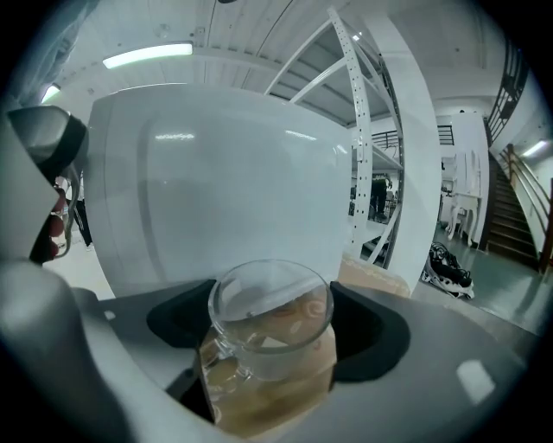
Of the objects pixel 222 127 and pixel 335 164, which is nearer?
pixel 222 127

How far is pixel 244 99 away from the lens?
0.293 ft

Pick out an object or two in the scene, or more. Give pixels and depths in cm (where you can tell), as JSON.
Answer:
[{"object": "clear glass cup", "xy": [270, 316]}, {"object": "white perforated rack post", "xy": [368, 156], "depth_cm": 36.3}]

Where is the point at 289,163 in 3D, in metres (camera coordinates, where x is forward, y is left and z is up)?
(0.118, -0.015, 0.052)

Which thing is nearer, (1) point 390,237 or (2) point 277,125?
(2) point 277,125

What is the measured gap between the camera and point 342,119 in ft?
2.788

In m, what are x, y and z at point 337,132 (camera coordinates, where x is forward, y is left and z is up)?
(0.144, -0.083, 0.113)

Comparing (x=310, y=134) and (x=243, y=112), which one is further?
(x=310, y=134)

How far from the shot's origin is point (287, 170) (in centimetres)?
11.7

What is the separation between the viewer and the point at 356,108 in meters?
0.348

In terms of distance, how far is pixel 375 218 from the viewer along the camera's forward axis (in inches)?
72.17

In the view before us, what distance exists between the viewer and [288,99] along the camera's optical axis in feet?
3.690

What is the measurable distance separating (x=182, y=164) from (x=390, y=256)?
3.397 feet

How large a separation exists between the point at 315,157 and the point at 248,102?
0.088m

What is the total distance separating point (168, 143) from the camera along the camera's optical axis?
0.072 meters

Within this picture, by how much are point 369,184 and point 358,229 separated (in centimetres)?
16.4

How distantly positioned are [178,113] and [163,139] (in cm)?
2.4

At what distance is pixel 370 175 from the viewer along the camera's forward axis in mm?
379
